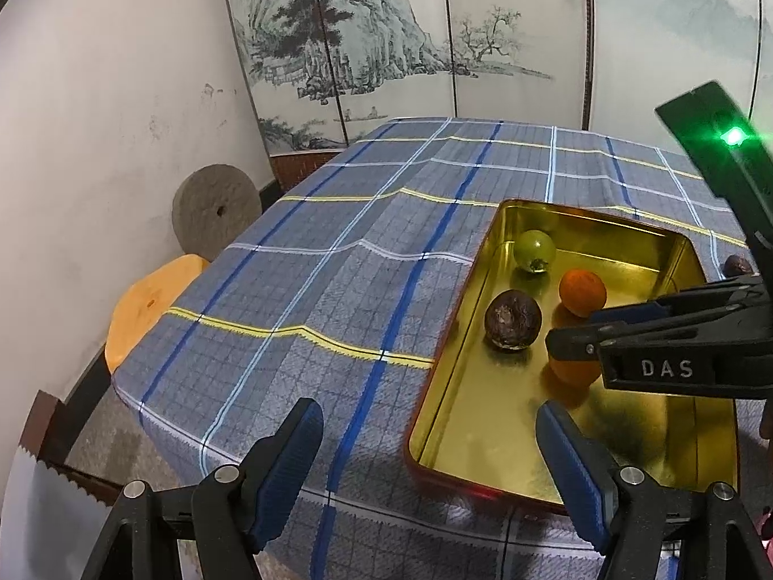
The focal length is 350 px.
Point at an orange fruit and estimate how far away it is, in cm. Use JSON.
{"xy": [582, 291], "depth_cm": 23.5}
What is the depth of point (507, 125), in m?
0.579
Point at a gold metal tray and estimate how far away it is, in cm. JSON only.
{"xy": [472, 442], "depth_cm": 19.6}
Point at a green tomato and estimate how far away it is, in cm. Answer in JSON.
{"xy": [535, 250], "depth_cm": 26.8}
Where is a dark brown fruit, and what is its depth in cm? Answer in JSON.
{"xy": [512, 319], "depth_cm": 22.6}
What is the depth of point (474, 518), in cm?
16.4
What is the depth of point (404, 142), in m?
0.544
